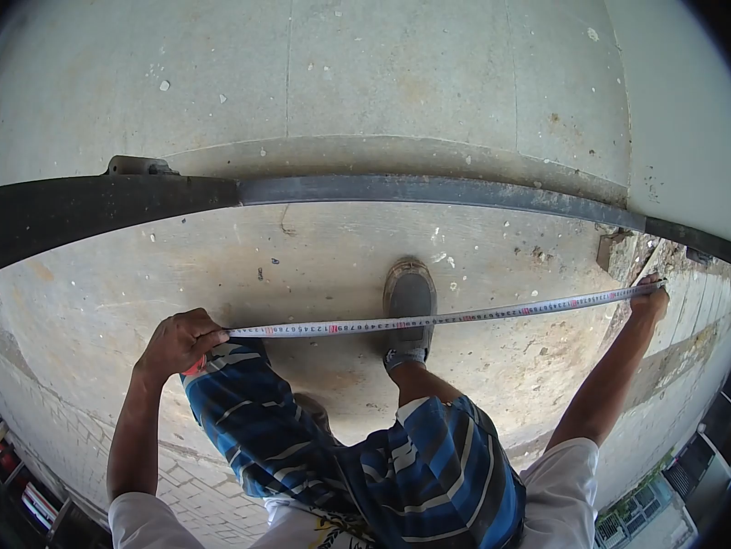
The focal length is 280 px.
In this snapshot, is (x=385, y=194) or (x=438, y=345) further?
(x=438, y=345)

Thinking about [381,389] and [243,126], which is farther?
[381,389]

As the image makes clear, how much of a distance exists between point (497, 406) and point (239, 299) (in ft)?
2.57

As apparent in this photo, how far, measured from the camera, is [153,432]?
269 millimetres

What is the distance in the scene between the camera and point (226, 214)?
1.469 ft

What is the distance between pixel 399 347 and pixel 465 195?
0.28 m

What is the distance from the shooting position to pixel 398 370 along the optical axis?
480 mm

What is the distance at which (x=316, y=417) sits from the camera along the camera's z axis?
2.107ft

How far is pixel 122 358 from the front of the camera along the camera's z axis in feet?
1.96

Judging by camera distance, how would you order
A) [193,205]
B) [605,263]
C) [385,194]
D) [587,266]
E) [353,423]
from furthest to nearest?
[353,423], [587,266], [605,263], [385,194], [193,205]

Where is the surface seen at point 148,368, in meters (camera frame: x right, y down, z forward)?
(-0.292, 0.127, 0.278)

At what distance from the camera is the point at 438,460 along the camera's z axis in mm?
178

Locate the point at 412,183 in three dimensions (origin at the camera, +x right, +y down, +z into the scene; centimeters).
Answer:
(6.3, -12.1, 35.7)

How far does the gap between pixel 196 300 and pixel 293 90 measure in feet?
1.49

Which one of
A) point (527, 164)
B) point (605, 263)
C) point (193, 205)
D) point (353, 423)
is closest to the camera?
point (193, 205)

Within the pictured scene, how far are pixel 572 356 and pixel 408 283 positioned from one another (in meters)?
0.65

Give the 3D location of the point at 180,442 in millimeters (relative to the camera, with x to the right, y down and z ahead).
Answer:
(-759, 700, 818)

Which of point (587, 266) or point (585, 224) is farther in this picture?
point (587, 266)

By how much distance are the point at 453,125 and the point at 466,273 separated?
10.83 inches

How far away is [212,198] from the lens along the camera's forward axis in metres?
0.27

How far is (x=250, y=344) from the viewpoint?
1.626 ft

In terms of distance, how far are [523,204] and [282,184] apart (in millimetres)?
351

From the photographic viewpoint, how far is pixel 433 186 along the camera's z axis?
1.175 feet
